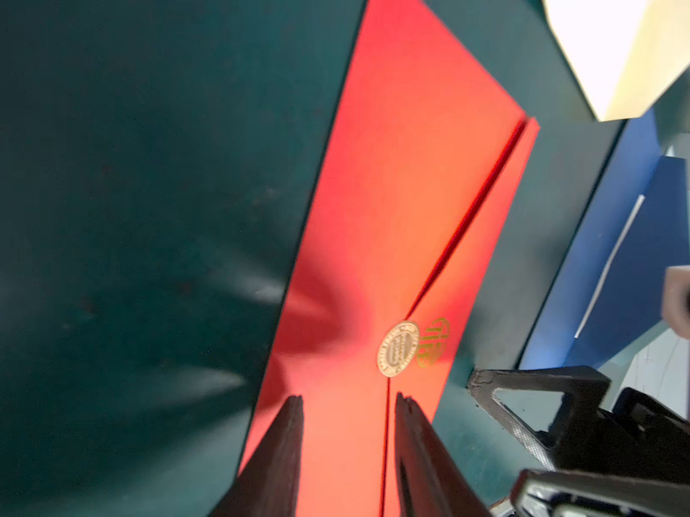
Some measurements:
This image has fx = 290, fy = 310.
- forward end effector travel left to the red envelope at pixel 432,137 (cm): 5.2
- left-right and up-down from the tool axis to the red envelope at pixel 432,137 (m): right by 0.030; up by 0.074
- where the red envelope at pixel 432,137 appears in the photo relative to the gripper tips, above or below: above
